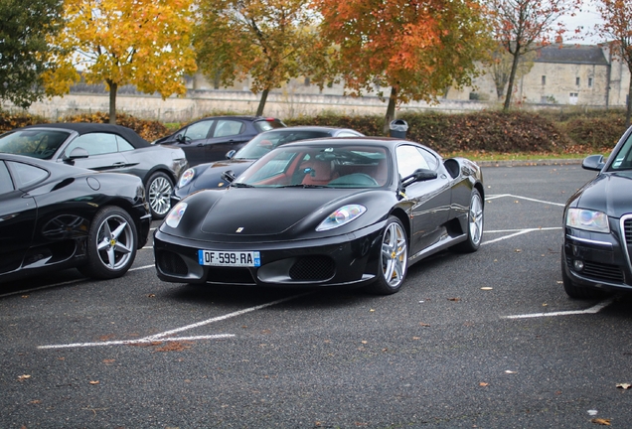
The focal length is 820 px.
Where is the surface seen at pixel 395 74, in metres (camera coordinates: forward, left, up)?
(27.11, -2.62, 4.64)

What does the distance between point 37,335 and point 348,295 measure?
2524 mm

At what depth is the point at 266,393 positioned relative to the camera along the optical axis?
4.26 meters

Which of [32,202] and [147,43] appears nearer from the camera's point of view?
[32,202]

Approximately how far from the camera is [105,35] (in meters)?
24.2

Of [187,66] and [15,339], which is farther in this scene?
[187,66]

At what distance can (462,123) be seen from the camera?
1149 inches

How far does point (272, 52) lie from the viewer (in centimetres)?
3048

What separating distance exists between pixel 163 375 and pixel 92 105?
195 ft

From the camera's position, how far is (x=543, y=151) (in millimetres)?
29125

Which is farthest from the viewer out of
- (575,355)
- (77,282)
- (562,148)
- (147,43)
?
(562,148)

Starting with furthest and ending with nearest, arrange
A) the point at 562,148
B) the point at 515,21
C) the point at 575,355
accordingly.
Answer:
the point at 515,21, the point at 562,148, the point at 575,355

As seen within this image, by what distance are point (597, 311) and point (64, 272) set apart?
5.09 m

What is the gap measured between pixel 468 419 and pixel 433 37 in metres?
23.6

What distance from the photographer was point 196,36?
30828mm

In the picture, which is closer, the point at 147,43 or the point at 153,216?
the point at 153,216

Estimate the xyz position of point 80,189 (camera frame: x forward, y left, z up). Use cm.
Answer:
(746, 215, 23)

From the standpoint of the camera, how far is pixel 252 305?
6.45m

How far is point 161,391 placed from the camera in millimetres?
4297

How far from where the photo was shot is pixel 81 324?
5844 millimetres

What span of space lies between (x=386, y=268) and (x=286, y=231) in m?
0.98

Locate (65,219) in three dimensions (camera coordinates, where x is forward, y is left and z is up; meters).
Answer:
(7.19, 2.21, -0.05)

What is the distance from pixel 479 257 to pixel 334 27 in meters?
20.0
